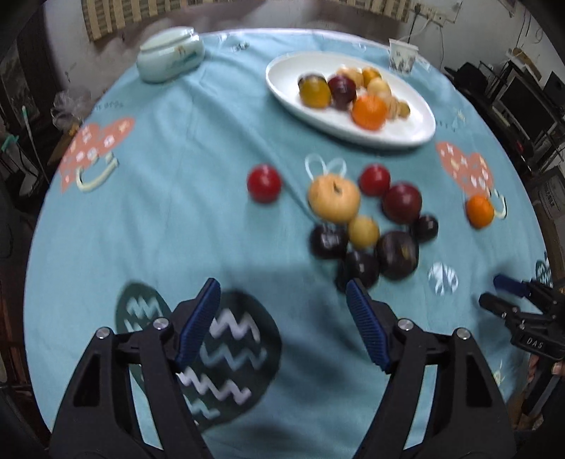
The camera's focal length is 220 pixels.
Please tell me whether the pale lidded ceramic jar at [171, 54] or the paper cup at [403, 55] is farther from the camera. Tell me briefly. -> It's the paper cup.
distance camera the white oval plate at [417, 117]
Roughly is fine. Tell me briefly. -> Roughly 258 millimetres from the viewpoint.
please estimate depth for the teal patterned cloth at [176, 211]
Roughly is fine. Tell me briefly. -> Roughly 180 millimetres.
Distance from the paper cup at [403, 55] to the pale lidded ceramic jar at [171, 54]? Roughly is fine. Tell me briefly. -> About 462 millimetres apart.
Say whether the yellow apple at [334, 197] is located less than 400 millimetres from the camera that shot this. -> yes
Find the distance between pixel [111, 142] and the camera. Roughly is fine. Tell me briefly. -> About 212 millimetres.
